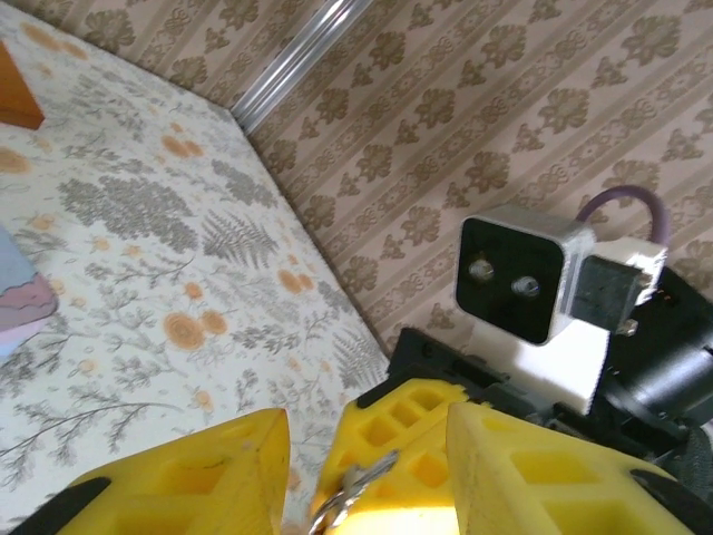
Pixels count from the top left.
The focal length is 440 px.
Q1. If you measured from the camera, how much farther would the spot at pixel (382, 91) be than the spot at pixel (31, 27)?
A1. Approx. 9.8 inches

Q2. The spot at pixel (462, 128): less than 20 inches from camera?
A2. No

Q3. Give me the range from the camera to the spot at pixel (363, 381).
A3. Approx. 22.9 inches

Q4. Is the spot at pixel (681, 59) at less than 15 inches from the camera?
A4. No

